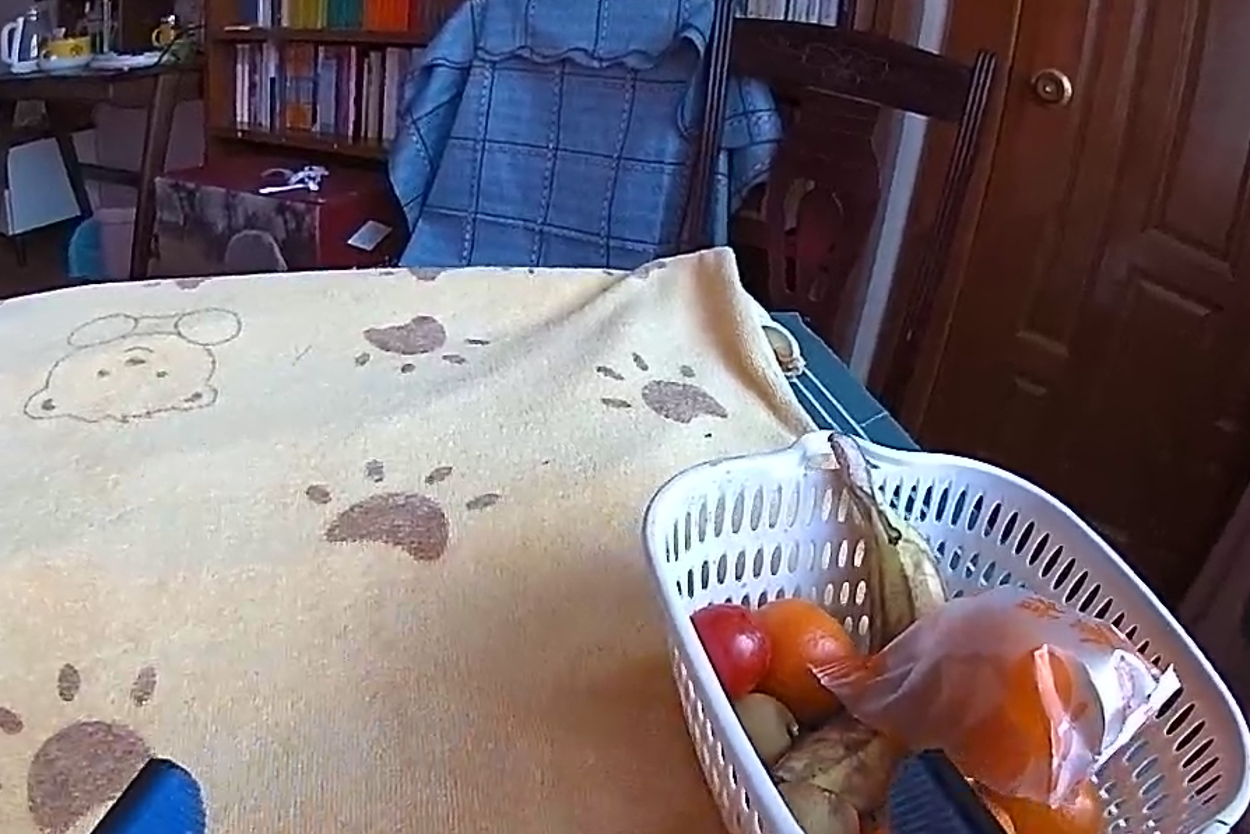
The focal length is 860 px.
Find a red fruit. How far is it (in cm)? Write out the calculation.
Location: (731, 645)
Edges: (719, 605), (757, 689)
Span in the image = √((757 - 719)² + (689 - 605)²) = 92 px
Real span ≈ 2.7 cm
Distance from the camera = focal length × real span / span in the image = 860 × 2.7 / 92 = 25.2 cm
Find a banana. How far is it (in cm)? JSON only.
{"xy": [896, 559], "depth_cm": 26.6}
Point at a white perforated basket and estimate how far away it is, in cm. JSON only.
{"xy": [799, 510], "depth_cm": 27.2}
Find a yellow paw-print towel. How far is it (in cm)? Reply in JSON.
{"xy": [274, 601], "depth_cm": 28.6}
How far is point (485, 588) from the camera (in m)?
0.303
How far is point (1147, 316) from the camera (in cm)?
120.9
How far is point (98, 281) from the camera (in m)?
2.345
